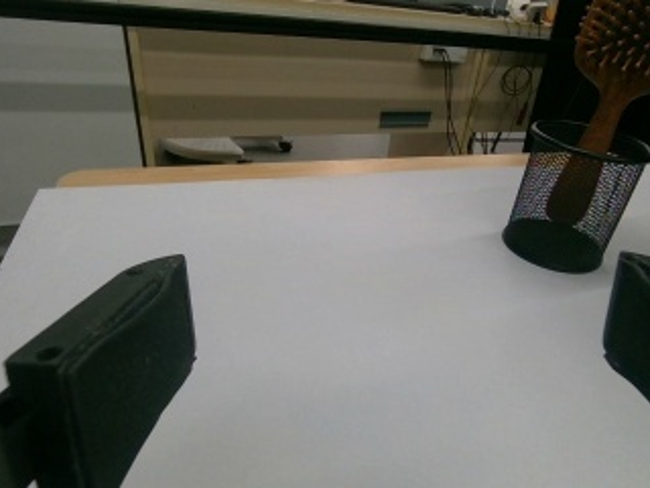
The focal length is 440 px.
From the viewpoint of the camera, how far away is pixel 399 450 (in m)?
0.198

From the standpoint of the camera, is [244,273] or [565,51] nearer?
[244,273]

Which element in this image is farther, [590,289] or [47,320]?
[590,289]

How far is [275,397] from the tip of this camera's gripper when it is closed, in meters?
0.133

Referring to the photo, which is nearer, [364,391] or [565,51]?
[364,391]

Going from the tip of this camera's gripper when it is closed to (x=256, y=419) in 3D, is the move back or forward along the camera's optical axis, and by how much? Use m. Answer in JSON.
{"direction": "forward", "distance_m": 0.096}

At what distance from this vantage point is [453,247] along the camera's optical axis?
361 millimetres

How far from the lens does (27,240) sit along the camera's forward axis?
1.072 feet

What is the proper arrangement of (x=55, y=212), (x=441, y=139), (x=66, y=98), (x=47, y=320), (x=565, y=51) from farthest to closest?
1. (x=441, y=139)
2. (x=565, y=51)
3. (x=66, y=98)
4. (x=55, y=212)
5. (x=47, y=320)

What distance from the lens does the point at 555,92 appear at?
1402mm

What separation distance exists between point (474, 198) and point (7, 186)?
1344 millimetres

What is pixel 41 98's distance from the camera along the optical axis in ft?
3.963

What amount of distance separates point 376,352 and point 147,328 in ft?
0.622

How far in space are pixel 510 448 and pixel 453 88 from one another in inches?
63.05

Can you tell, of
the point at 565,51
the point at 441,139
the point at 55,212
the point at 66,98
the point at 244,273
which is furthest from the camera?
the point at 441,139

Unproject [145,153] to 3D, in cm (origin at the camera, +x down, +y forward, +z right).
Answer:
(-27.6, 138.0, -54.7)

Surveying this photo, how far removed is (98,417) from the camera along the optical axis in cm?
6.4

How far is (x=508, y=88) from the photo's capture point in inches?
65.05

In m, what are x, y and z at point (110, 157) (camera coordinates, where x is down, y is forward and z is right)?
(-0.256, 1.344, -0.634)

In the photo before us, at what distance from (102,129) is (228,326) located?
1246mm

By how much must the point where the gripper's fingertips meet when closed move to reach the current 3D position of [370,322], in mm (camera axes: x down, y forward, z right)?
(41, 160, 12)

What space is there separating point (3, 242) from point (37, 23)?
638 millimetres

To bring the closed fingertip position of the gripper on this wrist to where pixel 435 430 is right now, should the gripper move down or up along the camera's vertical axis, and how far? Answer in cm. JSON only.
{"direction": "down", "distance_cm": 8.2}

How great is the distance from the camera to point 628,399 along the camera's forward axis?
9.00 inches

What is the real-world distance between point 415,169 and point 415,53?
1105 millimetres

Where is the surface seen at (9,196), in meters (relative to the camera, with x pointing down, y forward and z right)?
(-0.135, 1.301, -0.895)

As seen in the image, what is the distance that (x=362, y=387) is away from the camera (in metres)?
0.228
